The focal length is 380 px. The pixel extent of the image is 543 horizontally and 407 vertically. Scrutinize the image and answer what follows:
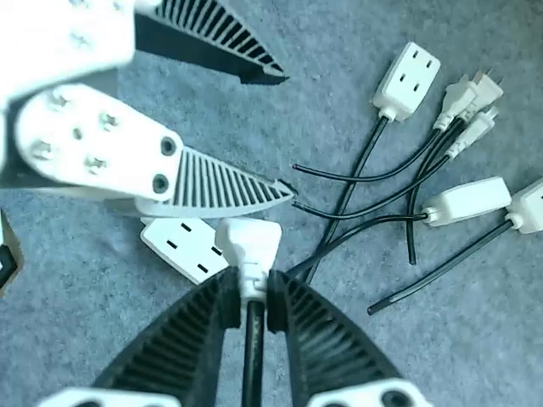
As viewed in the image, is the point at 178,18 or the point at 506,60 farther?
the point at 506,60

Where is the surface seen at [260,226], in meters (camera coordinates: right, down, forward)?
(-0.007, 0.007, 0.125)

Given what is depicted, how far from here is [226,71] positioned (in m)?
0.14

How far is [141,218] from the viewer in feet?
0.73

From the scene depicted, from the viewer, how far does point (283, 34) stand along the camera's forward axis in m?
0.28

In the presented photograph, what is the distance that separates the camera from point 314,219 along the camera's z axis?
25.0 centimetres

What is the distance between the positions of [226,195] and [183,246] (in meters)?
0.09

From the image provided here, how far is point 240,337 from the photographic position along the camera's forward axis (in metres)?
0.22

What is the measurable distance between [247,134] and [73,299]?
0.14m

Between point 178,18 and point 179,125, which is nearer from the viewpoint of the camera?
point 178,18

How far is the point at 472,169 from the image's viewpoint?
0.932ft

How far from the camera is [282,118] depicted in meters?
0.26

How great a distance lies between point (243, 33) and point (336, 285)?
0.527 feet

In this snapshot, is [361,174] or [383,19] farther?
[383,19]

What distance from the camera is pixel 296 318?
10.1 cm

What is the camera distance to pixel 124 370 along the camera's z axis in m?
0.08

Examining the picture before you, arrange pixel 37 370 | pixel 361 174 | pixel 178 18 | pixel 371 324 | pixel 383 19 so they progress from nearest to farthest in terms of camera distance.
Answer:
pixel 178 18 < pixel 37 370 < pixel 371 324 < pixel 361 174 < pixel 383 19

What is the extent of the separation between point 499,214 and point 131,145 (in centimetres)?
26.6

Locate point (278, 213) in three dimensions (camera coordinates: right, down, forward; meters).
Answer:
(-0.002, 0.006, 0.245)

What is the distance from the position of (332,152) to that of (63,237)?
6.83 inches

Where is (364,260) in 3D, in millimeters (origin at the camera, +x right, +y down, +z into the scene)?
(54, 37, 250)

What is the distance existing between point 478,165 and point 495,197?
4.4 centimetres

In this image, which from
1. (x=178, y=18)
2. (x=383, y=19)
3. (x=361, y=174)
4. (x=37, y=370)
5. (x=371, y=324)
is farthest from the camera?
(x=383, y=19)
